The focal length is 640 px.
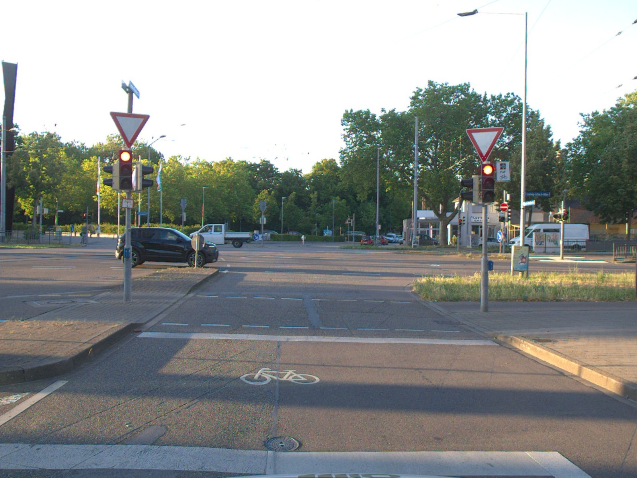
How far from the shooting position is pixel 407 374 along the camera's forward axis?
7.50 metres

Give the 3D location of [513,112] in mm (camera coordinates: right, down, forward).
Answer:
(20602, -12712, 67990)

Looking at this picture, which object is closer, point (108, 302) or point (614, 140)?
point (108, 302)

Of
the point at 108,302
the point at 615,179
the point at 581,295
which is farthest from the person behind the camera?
the point at 615,179

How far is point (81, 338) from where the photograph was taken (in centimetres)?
859

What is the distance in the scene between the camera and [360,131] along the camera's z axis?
71164 mm

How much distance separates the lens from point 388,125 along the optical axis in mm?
66836

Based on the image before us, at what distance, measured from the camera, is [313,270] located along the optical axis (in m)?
26.3

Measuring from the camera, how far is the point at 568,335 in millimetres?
10066

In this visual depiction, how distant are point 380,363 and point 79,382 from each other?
3.56 m

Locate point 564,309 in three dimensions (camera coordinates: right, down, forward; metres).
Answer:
(5.49, 1.50, 14.37)

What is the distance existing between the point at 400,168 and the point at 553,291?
48486 millimetres

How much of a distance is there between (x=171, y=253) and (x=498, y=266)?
1477cm

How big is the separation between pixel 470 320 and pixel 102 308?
7416mm

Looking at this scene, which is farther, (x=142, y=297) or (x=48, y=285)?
(x=48, y=285)

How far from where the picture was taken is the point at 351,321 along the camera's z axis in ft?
40.2

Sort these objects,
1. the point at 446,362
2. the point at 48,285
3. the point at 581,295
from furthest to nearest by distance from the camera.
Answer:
the point at 48,285 → the point at 581,295 → the point at 446,362

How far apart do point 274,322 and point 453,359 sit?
4.17 meters

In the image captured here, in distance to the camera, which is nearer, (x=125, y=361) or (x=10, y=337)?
(x=125, y=361)

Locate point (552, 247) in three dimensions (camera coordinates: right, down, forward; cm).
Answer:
(1764, 60, 4865)

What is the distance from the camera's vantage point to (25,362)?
22.8ft

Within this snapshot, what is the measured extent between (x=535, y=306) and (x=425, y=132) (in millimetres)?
50655

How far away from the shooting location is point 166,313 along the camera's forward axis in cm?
1256
